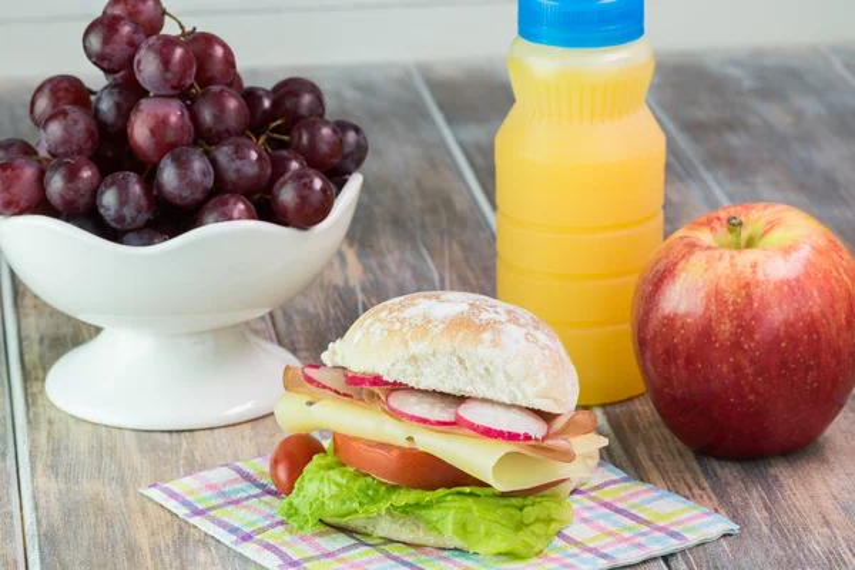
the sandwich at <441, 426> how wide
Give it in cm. 11.0
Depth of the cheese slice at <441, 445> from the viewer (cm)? 75.0
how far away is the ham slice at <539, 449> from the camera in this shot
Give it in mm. 747
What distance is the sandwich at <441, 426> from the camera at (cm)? 75.0
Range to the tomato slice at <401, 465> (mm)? 757
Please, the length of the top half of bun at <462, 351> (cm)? 7.7
